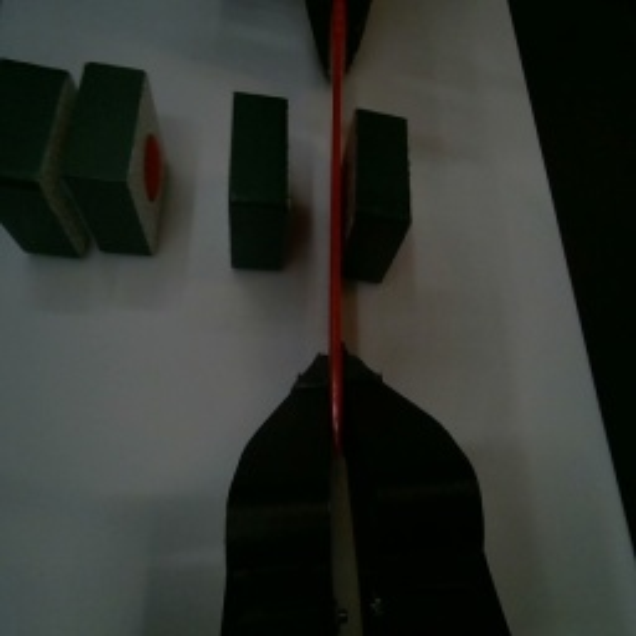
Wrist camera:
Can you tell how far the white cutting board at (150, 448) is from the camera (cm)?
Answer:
The camera is 11.5cm from the white cutting board at (150, 448).
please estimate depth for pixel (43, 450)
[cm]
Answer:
11.2cm or so.
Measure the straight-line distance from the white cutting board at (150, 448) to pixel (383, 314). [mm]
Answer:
Roughly 83mm.
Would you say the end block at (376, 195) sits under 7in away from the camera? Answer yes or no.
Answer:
yes
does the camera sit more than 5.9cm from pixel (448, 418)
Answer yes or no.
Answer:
yes
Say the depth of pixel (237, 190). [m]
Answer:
0.104m.
